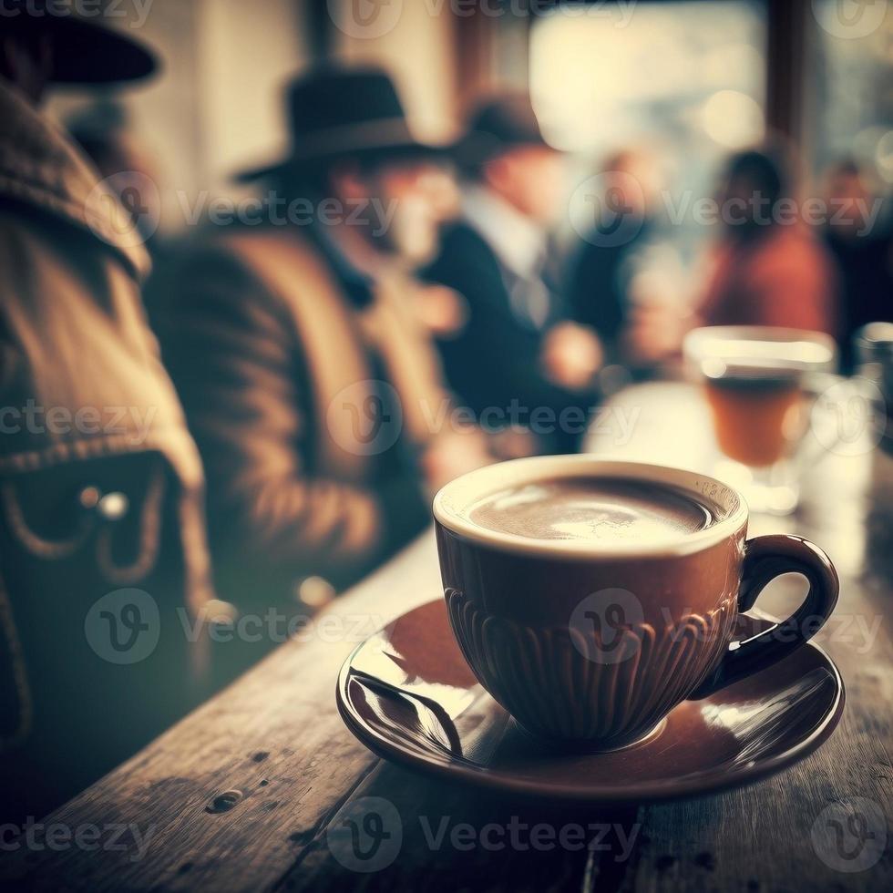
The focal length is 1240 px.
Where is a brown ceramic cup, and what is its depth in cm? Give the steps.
Pixel: (614, 606)
Endpoints: (447, 603), (833, 606)
Apparent size = √((833 - 447)² + (606 - 603)²) = 386 px
Physical size ≈ 12.2 cm
Depth = focal length · physical size / apparent size = 1240 · 12.2 / 386 = 39.2 cm
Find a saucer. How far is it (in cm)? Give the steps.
Pixel: (533, 766)
Endpoints: (340, 708), (825, 737)
Apparent size = √((825 - 340)² + (737 - 708)²) = 486 px
Physical size ≈ 15.8 cm
Depth = focal length · physical size / apparent size = 1240 · 15.8 / 486 = 40.3 cm
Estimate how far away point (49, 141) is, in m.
0.566
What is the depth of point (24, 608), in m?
0.580
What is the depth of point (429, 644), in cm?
44.0
